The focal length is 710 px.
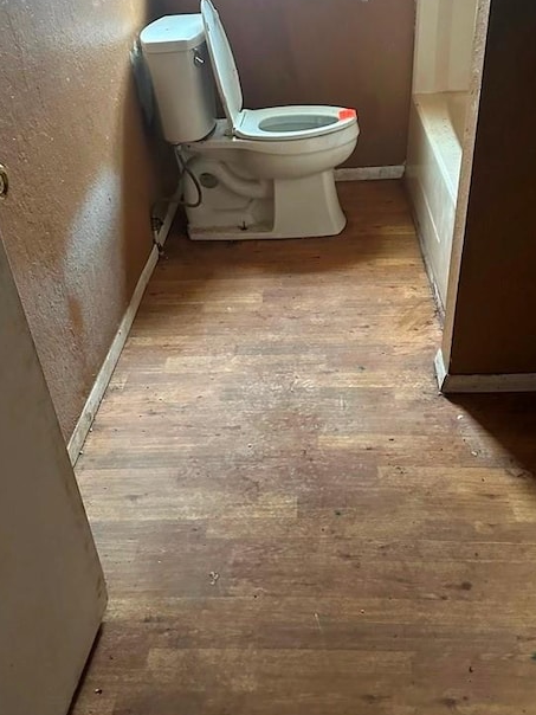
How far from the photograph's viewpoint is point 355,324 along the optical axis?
231 centimetres

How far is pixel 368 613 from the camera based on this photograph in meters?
1.45

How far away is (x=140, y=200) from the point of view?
2564 mm

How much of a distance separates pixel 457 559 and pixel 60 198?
130cm

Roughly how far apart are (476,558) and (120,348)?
4.15ft

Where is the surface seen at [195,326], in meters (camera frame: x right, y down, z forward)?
(-0.24, -0.10, 2.38)

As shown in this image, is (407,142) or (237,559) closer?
(237,559)

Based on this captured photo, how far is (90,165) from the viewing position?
6.69ft

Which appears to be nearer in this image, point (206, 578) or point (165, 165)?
point (206, 578)

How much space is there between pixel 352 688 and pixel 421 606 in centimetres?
23

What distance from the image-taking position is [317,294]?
8.17 ft

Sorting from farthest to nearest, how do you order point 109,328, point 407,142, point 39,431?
point 407,142 → point 109,328 → point 39,431

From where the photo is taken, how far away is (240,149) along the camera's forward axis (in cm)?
270

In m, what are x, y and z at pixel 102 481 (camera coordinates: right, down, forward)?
(-0.42, 0.31, 1.82)

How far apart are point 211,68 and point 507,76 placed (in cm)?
148

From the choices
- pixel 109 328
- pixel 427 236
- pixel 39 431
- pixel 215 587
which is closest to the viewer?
pixel 39 431

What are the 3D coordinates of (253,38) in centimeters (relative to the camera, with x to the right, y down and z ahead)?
(-6, -132, 296)

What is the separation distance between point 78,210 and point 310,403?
82 cm

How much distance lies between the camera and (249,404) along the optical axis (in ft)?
6.63

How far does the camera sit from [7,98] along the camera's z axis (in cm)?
153

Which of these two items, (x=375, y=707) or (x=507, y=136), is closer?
(x=375, y=707)

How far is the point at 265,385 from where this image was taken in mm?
2084

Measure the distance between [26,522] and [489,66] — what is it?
1.30 meters
